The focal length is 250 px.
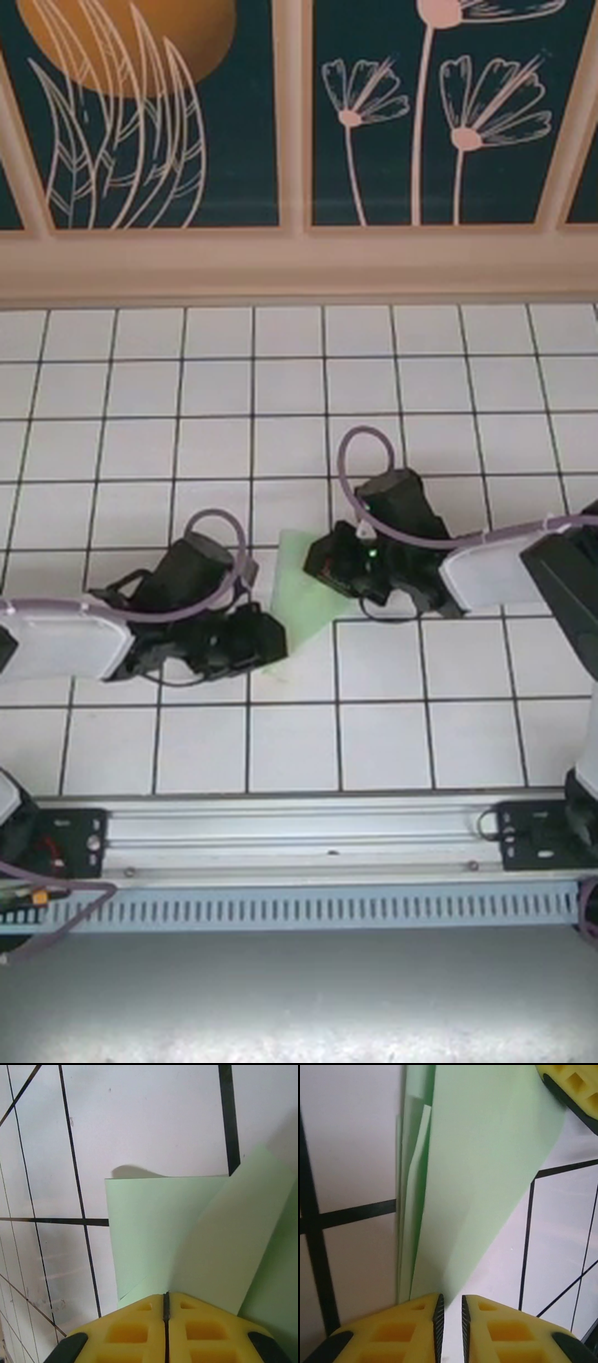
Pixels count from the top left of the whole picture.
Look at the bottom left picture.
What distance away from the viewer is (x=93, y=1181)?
12.8 centimetres

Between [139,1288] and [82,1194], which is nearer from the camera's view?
[139,1288]

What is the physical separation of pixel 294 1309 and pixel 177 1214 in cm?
4.4

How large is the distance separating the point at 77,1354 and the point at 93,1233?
0.282 ft

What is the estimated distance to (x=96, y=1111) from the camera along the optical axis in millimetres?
116

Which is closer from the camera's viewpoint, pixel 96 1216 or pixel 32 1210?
pixel 96 1216

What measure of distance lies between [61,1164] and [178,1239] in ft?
0.34

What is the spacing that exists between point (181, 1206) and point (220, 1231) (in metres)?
0.02

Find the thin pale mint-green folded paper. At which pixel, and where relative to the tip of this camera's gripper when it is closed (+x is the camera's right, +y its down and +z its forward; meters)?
(168, 1233), offset (0.000, -0.028, -0.003)

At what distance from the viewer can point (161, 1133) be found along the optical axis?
8.6 centimetres

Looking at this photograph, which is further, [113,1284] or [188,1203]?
[113,1284]

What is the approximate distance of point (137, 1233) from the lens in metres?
0.10

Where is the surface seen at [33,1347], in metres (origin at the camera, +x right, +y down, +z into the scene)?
(-0.152, 0.177, 0.327)

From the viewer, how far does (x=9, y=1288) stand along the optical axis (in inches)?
15.47

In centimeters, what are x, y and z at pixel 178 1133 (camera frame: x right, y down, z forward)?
(1.0, -2.6, 8.0)

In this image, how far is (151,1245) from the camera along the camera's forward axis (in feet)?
0.32

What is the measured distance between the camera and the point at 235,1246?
69 millimetres

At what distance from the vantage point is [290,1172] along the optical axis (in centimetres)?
5.5
